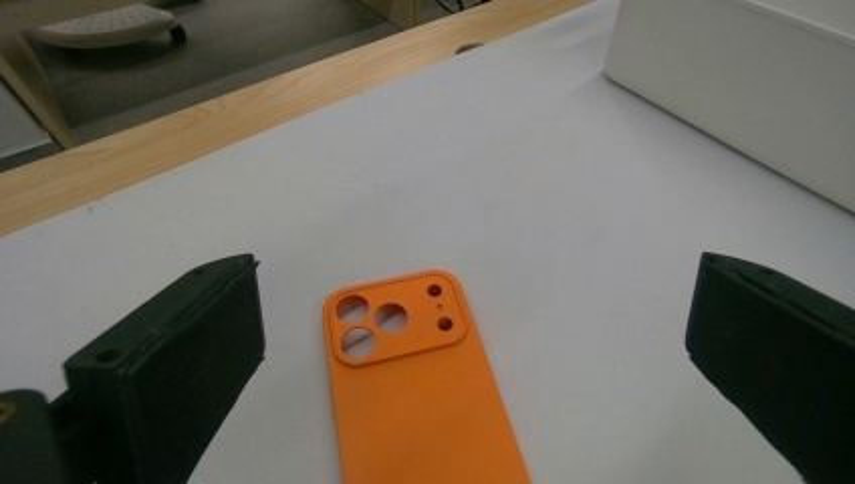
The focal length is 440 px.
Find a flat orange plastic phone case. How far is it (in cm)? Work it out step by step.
Pixel: (424, 394)
Edge pixels: (330, 397), (490, 375)
Size in the image = √((490 − 330)² + (397 − 375)²) = 162 px
Physical size ≈ 7.4 cm
Distance = focal length × physical size ÷ size in the image = 440 × 7.4 ÷ 162 = 20.1 cm
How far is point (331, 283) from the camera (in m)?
0.245
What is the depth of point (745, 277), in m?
0.070
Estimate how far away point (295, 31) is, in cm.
158.8
